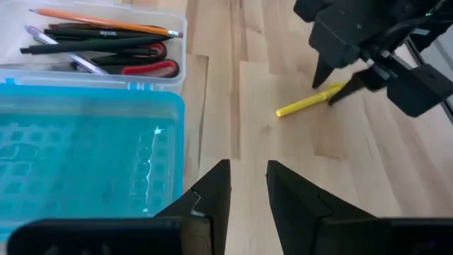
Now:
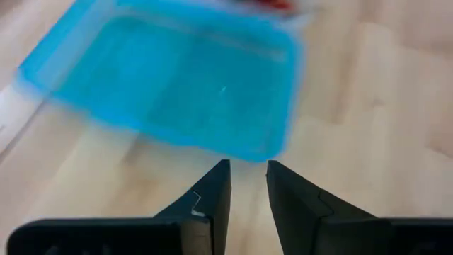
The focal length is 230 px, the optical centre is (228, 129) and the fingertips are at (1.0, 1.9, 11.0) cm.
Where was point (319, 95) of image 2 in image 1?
[216, 134]
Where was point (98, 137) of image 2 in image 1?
out of view
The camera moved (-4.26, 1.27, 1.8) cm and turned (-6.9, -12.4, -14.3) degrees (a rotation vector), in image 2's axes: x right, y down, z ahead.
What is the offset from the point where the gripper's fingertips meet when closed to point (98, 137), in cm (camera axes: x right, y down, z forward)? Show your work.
Match in image 1: out of view, so can't triangulate
Depth ≈ 21.7 cm
Right of the camera = (x - centre x) × depth / focal length = (98 - 228) × 21.7 / 230 = -12.3 cm
Down from the camera = (y - centre y) × depth / focal length = (137 - 129) × 21.7 / 230 = 0.8 cm
From the fingertips = (right, down, depth) - fingertips = (-12.3, 0.8, 21.7) - (1.0, 1.9, 11.0) = (-13.3, -1.1, 10.7) cm
Would closing now pinch that exact spot? no
